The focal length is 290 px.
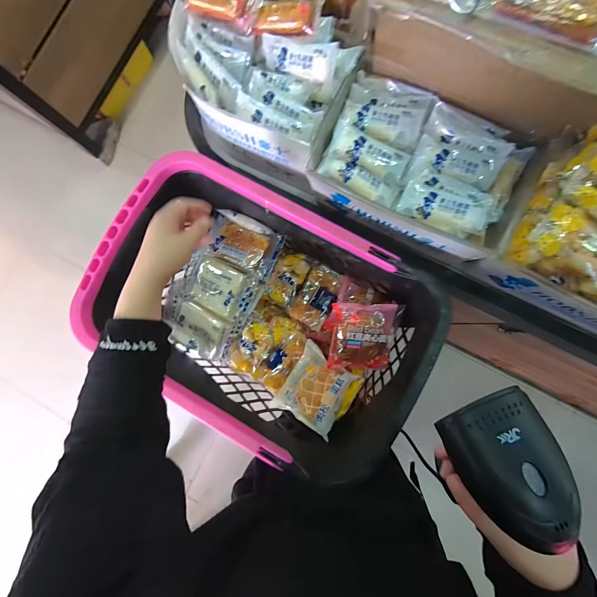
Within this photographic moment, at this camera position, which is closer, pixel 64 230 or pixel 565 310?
pixel 565 310

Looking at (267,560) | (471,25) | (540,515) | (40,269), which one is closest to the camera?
(540,515)

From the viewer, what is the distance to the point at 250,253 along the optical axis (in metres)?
0.60

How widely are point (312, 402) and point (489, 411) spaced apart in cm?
42.4

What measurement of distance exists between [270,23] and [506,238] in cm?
46.4

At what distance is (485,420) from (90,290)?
56.9cm

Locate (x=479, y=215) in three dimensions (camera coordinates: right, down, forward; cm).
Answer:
(25.9, -11.9, 41.6)

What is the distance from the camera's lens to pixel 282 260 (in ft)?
2.09

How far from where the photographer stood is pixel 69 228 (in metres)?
1.64

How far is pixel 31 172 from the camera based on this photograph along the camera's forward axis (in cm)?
152.3

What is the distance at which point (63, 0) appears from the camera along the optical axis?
3.234ft

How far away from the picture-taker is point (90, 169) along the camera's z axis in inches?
62.71

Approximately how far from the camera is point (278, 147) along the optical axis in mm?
458

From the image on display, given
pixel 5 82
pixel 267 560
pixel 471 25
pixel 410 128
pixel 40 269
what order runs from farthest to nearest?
1. pixel 40 269
2. pixel 5 82
3. pixel 410 128
4. pixel 471 25
5. pixel 267 560

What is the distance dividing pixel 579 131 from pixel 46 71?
5.078 feet

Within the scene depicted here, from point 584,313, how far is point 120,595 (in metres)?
0.62

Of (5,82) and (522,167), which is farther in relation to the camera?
(5,82)

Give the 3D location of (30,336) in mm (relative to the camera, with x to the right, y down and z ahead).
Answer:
(-1489, 212, 1619)

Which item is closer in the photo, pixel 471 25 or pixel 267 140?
pixel 471 25

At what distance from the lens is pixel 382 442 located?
1.480 feet

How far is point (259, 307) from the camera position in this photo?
68.8cm

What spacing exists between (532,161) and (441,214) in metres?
0.15

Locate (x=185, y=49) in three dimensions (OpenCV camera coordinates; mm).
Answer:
(-177, -393, 458)
